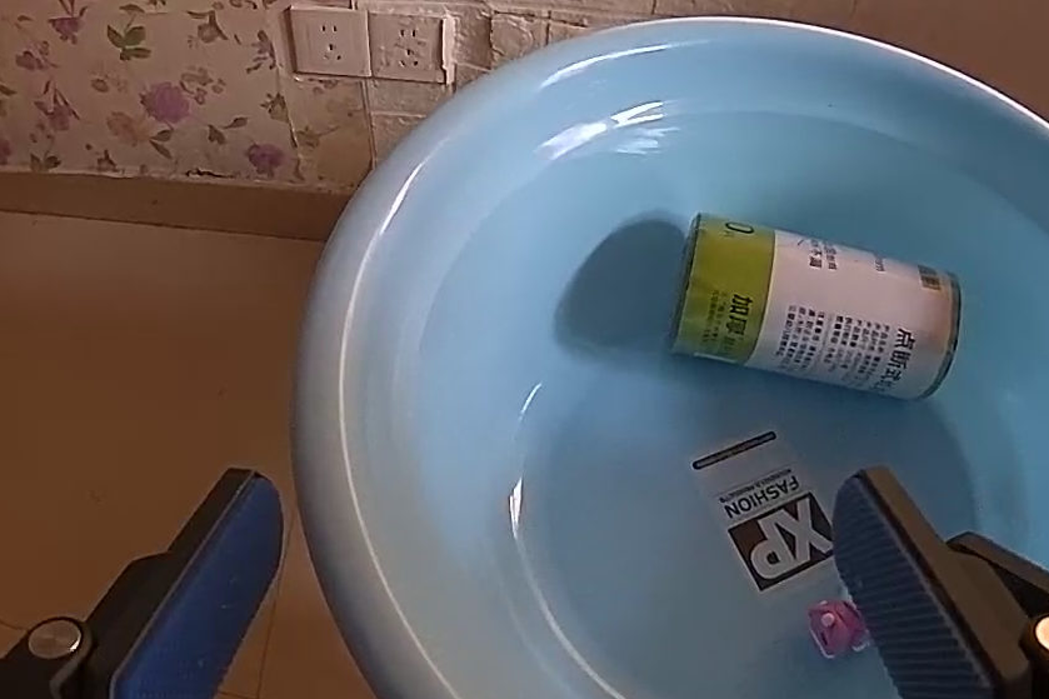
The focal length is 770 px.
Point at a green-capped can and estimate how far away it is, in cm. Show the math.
Position in the image: (810, 308)
Edges: (804, 377), (832, 243)
Span in pixels = √((832 - 804)² + (377 - 243)²) = 137 px
Real span ≈ 4.4 cm
Depth = focal length × real span / span in pixels = 770 × 4.4 / 137 = 24.7 cm
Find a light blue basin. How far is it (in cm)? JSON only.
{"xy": [533, 579], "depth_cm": 19.8}
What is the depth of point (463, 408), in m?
0.20
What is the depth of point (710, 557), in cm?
21.8
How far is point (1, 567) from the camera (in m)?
0.69
